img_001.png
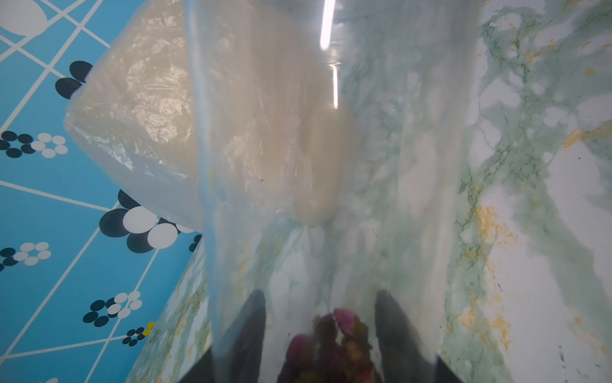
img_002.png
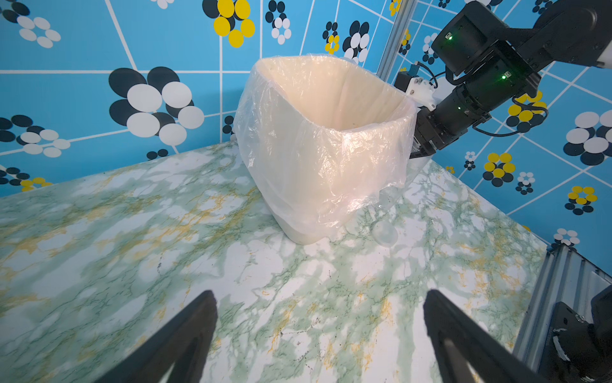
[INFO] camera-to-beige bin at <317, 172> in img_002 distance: 0.240 m.
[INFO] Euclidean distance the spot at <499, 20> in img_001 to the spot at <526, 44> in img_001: 0.060 m.
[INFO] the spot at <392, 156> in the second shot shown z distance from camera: 0.275 m.
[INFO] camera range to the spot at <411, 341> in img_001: 0.066 m.
